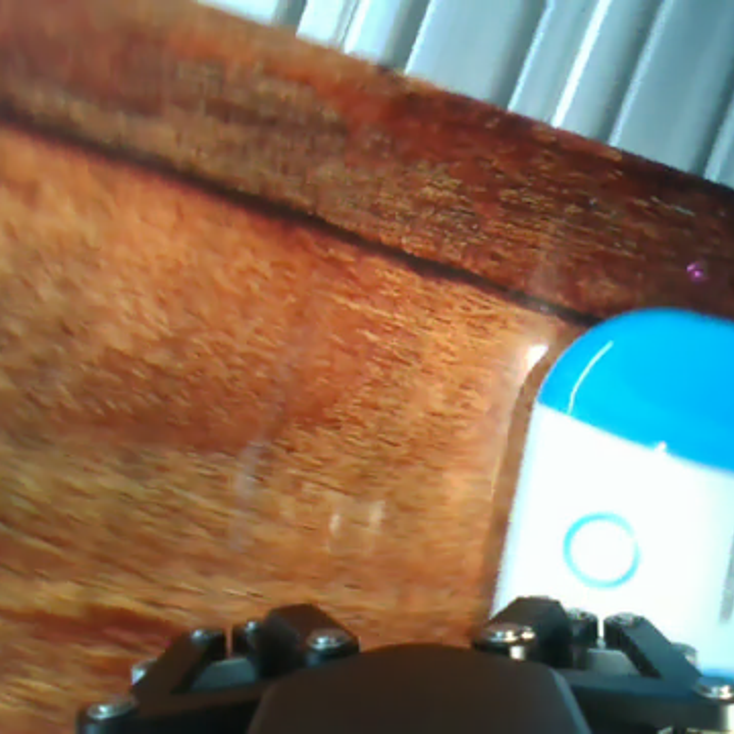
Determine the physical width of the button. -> 1.0 inches
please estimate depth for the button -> 12.5 inches
